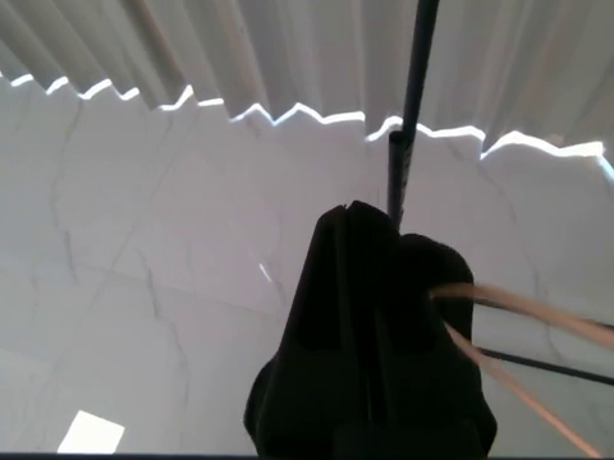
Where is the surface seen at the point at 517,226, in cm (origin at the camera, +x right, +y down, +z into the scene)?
(64.8, -1.0, 125.6)

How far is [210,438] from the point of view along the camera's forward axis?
3.550 ft

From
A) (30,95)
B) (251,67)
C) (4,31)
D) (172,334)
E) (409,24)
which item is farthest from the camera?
(30,95)

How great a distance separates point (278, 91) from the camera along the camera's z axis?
145.3 cm

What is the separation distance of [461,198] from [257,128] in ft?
2.533

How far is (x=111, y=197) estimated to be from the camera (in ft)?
4.917

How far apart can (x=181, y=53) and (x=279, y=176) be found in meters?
0.540

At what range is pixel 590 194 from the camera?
1.266 metres

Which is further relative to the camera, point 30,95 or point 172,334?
point 30,95

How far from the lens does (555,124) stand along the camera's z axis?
4.075 ft

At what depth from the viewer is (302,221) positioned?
136.1cm

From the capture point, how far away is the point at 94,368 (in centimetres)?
121.2

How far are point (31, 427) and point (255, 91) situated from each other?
1.249 meters

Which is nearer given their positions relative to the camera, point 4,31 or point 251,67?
point 251,67

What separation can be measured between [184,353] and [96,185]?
0.741m

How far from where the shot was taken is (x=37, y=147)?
1.651m

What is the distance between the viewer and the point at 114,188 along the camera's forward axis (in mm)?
1515

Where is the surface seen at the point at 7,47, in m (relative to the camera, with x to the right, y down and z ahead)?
(-1.190, -0.725, 1.652)

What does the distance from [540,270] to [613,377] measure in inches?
12.65

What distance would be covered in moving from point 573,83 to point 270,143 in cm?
95.6

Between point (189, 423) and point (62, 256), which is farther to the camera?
point (62, 256)

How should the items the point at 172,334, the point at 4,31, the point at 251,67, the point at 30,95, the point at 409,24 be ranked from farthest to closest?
1. the point at 30,95
2. the point at 4,31
3. the point at 251,67
4. the point at 172,334
5. the point at 409,24

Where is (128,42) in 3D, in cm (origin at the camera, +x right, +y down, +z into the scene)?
(-60.4, -63.7, 141.0)
